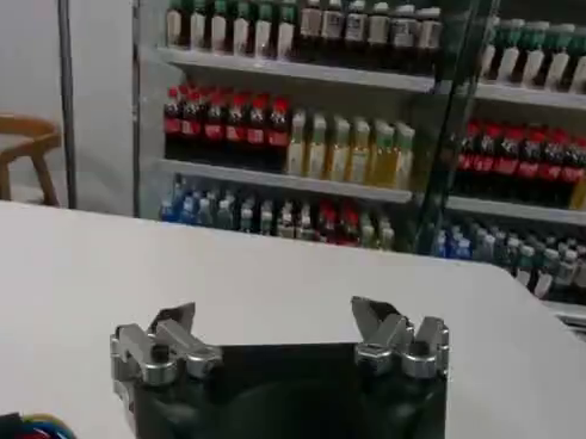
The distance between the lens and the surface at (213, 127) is 4.3 ft.
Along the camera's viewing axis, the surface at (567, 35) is 4.0 ft out.
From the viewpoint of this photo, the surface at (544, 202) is 4.5 ft away.
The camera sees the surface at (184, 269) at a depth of 1.7 ft.
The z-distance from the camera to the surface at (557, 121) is 5.1 ft.
